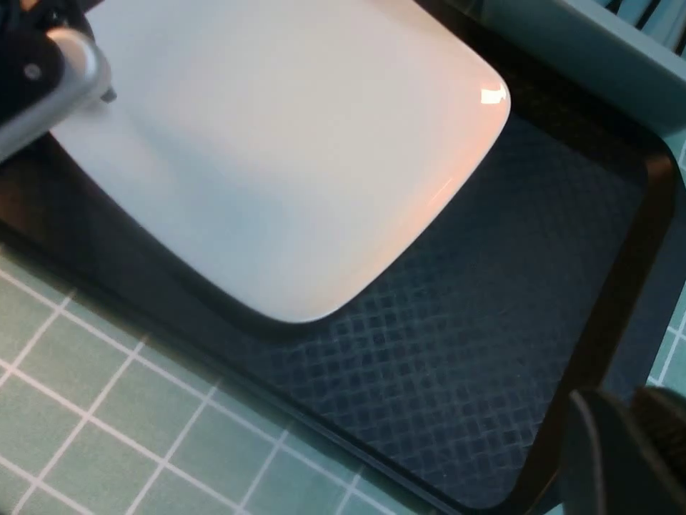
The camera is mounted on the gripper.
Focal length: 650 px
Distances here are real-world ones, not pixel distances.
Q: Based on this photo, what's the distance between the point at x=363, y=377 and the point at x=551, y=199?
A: Approx. 7.4 in.
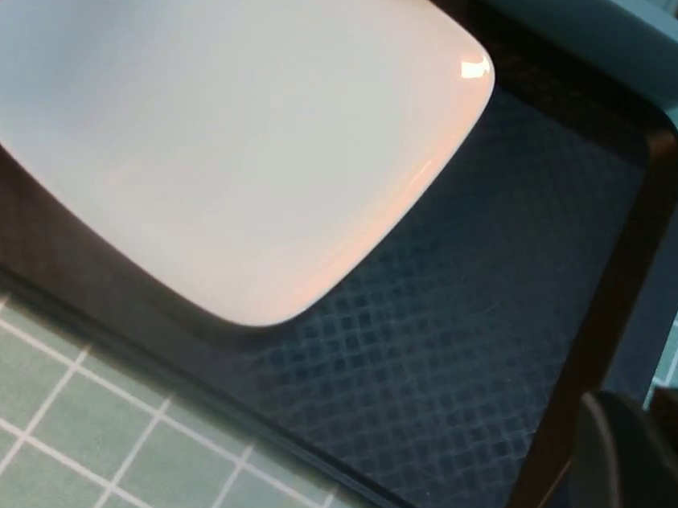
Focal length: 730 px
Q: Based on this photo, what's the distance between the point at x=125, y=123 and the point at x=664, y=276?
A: Approx. 12.6 in.
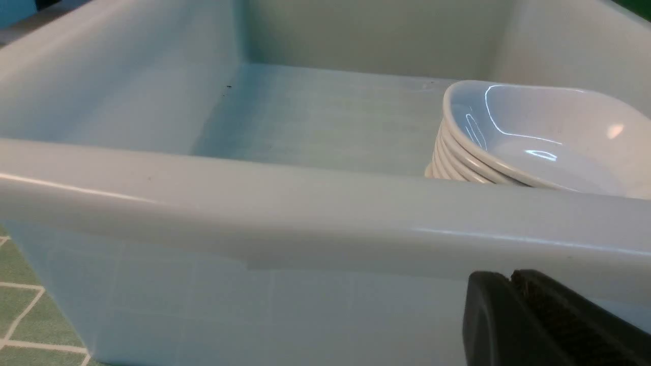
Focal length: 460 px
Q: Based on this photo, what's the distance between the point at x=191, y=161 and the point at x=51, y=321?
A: Approx. 7.5 in.
